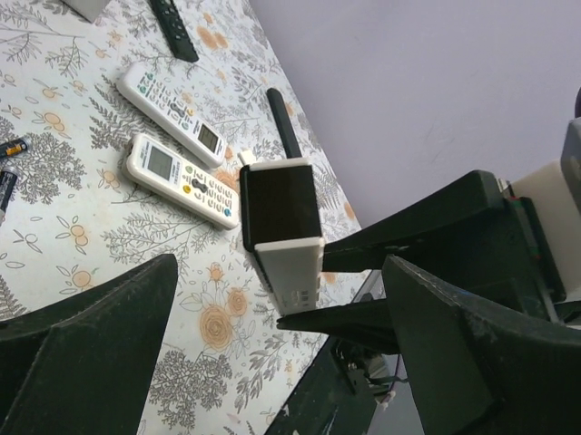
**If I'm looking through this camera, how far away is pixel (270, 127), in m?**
About 0.594 m.

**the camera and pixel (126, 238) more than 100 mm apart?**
Yep.

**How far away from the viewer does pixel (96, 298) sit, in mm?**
About 95 mm.

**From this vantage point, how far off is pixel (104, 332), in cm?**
About 9.0 cm.

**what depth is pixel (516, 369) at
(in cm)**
About 6.4 cm.

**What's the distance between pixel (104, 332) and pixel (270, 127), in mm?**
About 537 mm.

